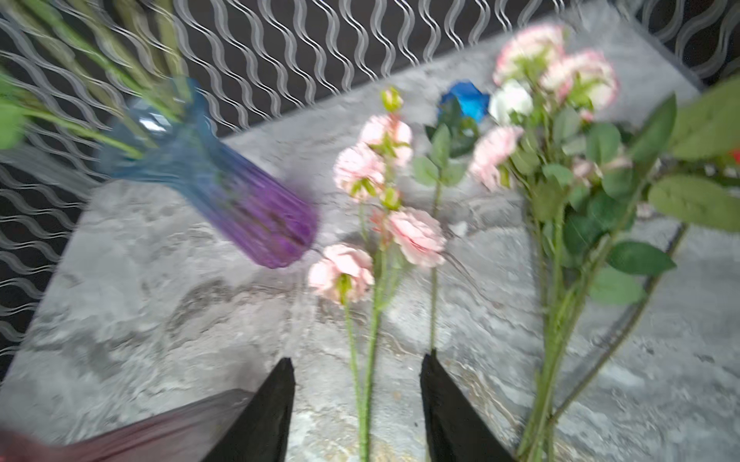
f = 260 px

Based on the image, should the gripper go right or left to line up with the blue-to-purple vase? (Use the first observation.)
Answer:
Left
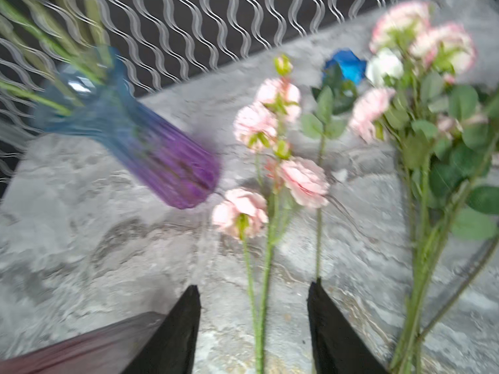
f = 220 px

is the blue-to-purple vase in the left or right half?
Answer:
Left
